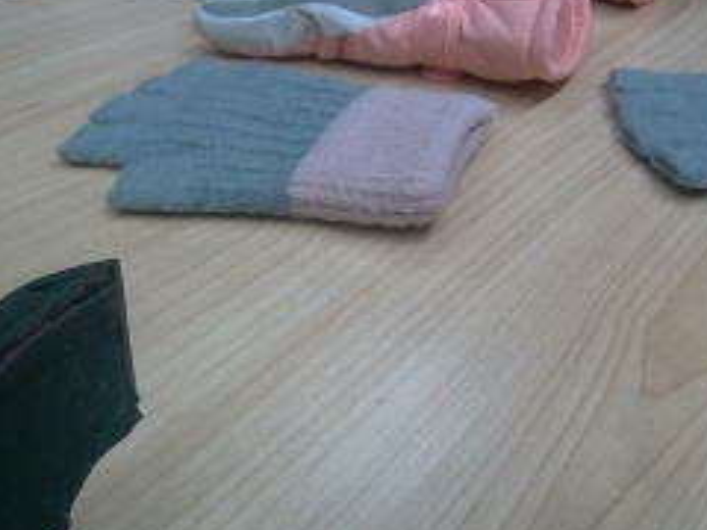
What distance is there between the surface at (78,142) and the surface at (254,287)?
11.6 cm
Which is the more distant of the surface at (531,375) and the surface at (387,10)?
the surface at (387,10)
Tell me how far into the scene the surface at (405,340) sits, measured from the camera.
17.3 cm
